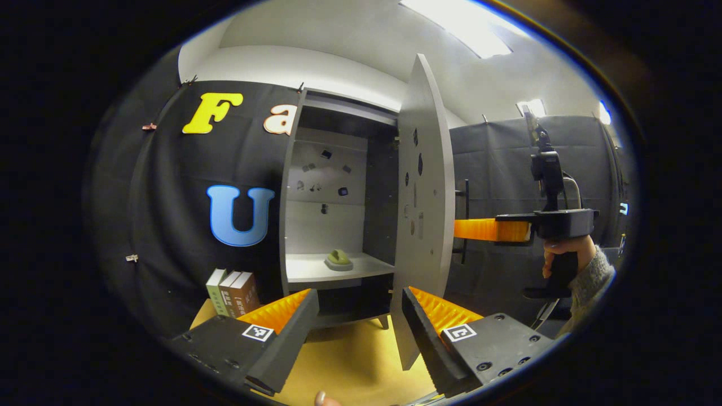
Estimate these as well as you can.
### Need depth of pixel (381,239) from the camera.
It's about 0.704 meters away.

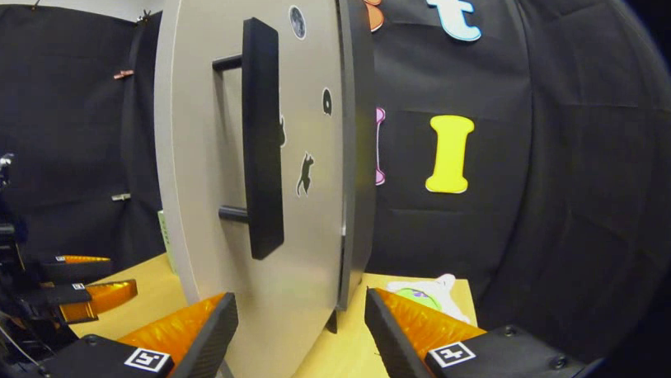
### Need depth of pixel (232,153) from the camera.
It's about 0.150 meters away.

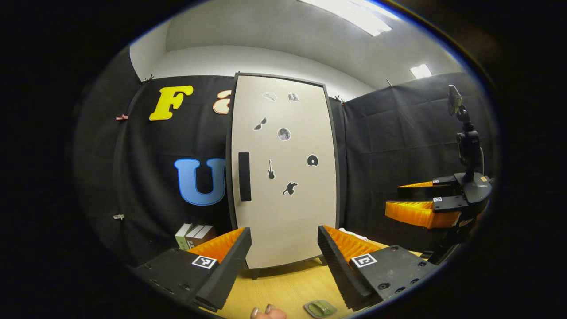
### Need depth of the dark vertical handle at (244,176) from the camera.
It's about 0.395 meters away.

